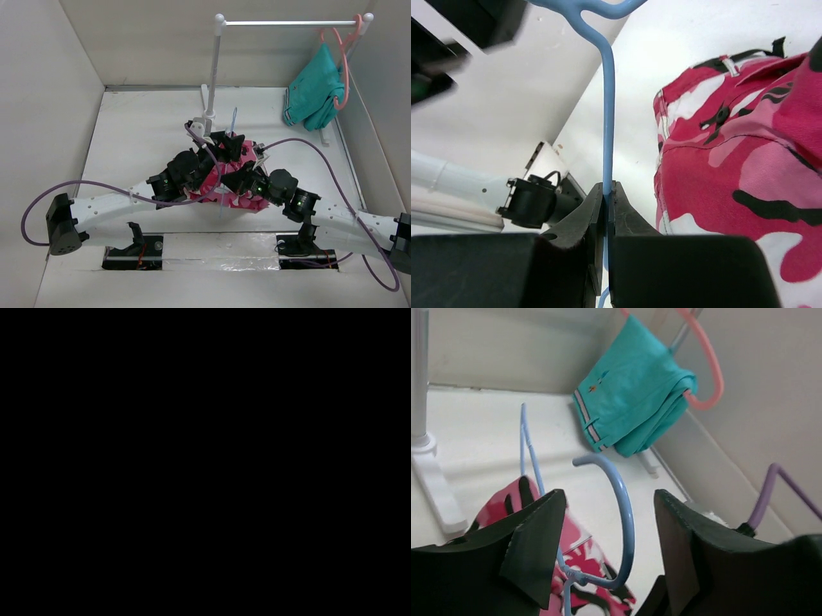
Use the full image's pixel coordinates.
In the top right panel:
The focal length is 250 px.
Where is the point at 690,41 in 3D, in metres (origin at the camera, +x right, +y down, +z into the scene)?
(0.132, -0.209, 0.463)

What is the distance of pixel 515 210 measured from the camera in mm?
406

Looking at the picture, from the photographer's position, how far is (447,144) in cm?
62.0

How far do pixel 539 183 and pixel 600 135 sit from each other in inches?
7.02

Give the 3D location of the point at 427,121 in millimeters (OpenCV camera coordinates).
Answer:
(-438, -81, 578)

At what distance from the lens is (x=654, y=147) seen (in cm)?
42.7

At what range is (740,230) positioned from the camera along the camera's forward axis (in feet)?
0.496

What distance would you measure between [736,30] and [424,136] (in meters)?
0.686

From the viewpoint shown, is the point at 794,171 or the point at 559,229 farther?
the point at 794,171

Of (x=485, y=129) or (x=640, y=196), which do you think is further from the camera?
(x=485, y=129)

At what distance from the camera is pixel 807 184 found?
0.135 m

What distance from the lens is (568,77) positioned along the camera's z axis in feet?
2.271

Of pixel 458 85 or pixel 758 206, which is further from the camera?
pixel 458 85

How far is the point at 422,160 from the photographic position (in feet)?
1.216

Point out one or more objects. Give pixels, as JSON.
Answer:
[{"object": "hanger", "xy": [608, 103]}]

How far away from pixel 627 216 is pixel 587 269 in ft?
0.113

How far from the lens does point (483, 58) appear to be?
0.579m

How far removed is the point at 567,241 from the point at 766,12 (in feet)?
1.459
